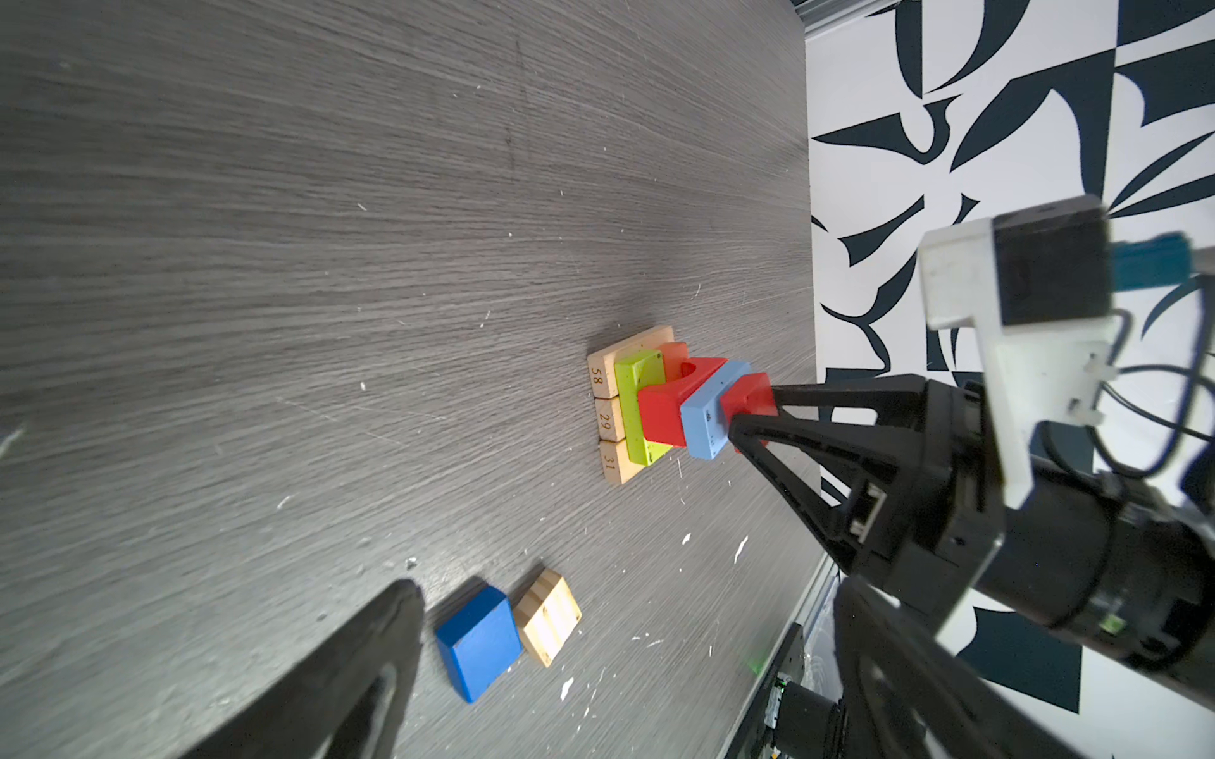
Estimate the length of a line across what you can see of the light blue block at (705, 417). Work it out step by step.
True size ≈ 5.3 cm
Endpoints: (693, 456), (723, 365)
Apparent size = √((723 - 693)² + (456 - 365)²) = 96 px
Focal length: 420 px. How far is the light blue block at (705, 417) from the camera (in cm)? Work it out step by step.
Distance = focal length × true size / apparent size = 420 × 5.3 / 96 = 23.2 cm
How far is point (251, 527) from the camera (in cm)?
13.5
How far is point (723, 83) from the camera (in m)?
0.385
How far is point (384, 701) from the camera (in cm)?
8.2
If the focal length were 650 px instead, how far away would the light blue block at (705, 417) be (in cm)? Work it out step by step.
Distance = focal length × true size / apparent size = 650 × 5.3 / 96 = 35.9 cm
